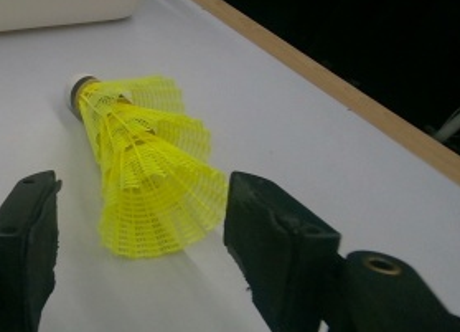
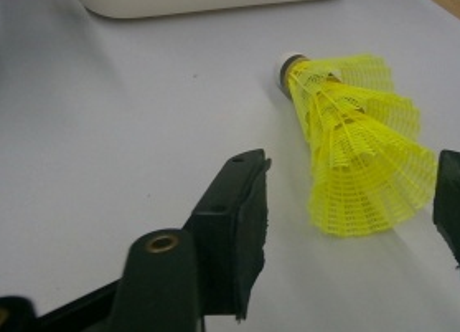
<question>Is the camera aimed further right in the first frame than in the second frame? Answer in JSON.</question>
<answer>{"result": "yes"}</answer>
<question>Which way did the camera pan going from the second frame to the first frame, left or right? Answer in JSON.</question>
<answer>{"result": "right"}</answer>
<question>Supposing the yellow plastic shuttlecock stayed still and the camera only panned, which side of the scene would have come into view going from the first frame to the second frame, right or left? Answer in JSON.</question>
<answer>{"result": "left"}</answer>
